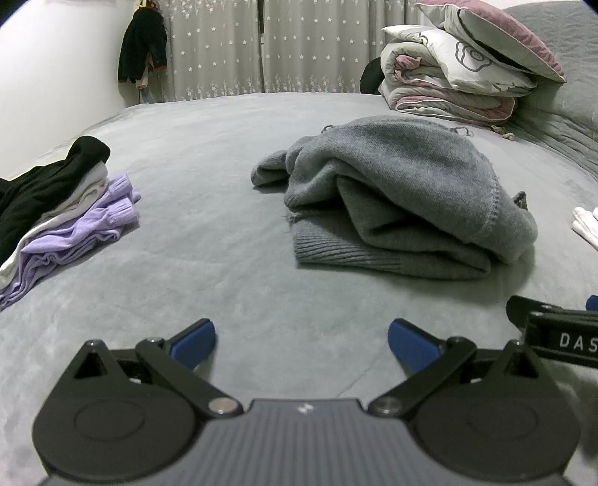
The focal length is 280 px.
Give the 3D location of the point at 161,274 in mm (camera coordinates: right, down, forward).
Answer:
(-102, 11, 179)

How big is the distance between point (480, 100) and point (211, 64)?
223.6 centimetres

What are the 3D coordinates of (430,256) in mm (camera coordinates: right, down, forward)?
(84, -2, 175)

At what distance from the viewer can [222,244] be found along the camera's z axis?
206 millimetres

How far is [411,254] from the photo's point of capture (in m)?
0.176

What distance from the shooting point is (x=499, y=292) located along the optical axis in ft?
0.533

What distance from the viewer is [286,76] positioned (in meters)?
2.022

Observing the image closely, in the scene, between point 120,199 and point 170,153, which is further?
point 170,153

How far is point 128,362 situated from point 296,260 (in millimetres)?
131

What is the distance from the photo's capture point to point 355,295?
167 mm

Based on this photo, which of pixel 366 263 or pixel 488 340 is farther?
pixel 366 263

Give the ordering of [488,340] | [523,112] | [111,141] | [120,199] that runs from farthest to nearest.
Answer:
[523,112] → [111,141] → [120,199] → [488,340]

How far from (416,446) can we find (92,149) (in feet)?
1.076

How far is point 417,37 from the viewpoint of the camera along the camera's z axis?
757 millimetres

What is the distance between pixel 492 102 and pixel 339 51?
1.709 meters

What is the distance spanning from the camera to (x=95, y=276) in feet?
0.568

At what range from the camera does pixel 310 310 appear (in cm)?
15.9

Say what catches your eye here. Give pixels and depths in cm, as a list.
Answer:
- crumpled sweater (396,194): 15.0 cm
